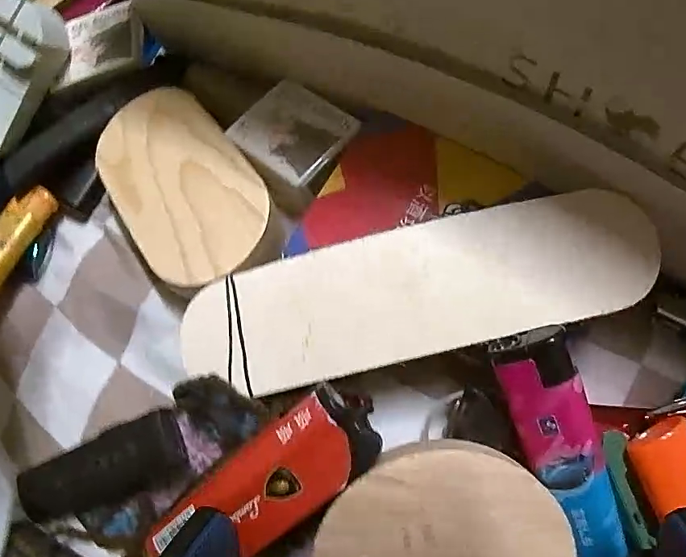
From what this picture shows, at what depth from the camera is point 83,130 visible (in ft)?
0.510

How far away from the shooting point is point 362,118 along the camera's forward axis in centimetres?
14.8

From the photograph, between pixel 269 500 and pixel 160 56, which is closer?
pixel 269 500

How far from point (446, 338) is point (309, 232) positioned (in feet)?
0.164

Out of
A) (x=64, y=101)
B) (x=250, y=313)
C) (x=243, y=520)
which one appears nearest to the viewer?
(x=243, y=520)

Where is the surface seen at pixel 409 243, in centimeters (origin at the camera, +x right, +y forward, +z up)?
(1.5, 11.6, 0.8)

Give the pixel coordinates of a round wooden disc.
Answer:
(446, 547)

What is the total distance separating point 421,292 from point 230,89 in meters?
0.105

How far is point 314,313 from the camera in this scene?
4.61 inches

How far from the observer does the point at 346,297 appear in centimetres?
11.6

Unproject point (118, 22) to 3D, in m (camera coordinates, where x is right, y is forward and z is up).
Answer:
(-0.092, 0.164, 0.102)

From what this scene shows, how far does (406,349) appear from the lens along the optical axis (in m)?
0.109

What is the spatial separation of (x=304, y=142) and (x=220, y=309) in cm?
5.6

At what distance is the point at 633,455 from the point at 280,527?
8.2 centimetres

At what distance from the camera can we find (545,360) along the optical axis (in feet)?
0.330

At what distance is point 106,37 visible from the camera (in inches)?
6.47

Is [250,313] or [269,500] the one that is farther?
[250,313]

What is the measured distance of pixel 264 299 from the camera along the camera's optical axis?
4.78 inches
